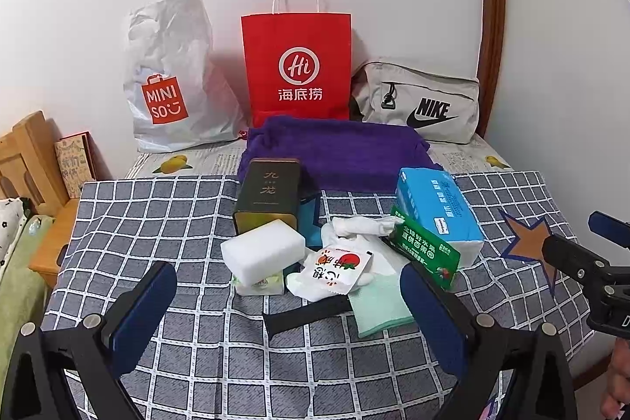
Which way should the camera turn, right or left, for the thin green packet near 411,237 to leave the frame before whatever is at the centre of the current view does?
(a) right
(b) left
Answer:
b
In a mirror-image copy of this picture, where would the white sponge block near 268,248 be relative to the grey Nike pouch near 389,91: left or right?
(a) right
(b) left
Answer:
a
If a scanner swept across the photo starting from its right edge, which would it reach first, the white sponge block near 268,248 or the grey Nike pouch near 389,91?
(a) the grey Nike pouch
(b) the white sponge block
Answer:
a
